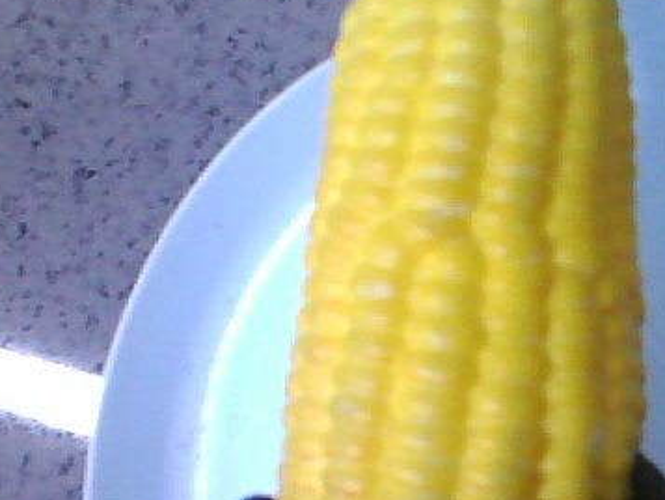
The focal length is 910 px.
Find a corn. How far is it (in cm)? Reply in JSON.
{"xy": [466, 413], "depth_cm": 9.3}
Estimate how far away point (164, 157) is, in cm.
22.3
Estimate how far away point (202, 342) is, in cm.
19.9
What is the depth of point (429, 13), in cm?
10.3
